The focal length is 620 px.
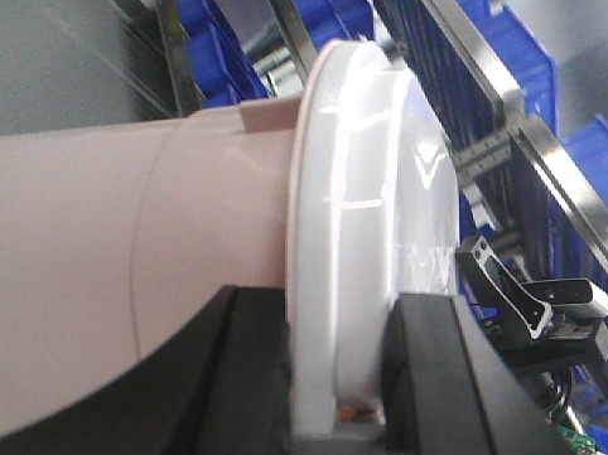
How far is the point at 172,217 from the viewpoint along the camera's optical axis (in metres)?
0.16

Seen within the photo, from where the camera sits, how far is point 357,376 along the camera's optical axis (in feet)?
0.36

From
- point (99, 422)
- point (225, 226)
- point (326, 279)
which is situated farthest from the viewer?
point (225, 226)

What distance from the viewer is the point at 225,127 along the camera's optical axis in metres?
0.18

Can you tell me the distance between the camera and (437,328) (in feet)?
0.34

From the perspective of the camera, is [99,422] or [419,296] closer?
[99,422]

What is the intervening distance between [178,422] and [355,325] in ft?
0.13

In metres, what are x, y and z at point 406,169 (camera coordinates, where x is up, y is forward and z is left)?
(0.014, 0.147, -0.025)

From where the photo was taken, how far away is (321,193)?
0.369ft

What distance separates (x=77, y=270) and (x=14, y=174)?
1.76 inches

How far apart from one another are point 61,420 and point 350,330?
4.9cm

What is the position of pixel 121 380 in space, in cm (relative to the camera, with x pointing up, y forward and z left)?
(-2.1, 8.8, 2.5)

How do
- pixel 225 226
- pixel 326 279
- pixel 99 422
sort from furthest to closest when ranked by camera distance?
pixel 225 226 > pixel 326 279 > pixel 99 422

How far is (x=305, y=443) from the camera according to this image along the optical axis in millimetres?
109

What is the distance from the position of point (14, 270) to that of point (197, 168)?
5.4 cm

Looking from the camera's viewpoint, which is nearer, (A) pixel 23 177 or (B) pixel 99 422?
(B) pixel 99 422

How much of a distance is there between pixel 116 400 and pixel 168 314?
75 mm

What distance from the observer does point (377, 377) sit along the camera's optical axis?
4.32 inches

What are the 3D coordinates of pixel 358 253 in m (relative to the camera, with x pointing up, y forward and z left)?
(-0.005, 0.110, -0.010)

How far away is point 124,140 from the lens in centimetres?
19.1

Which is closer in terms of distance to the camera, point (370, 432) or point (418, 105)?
point (370, 432)

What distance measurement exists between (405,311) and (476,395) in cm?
2.2

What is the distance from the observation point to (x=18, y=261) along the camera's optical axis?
0.551ft
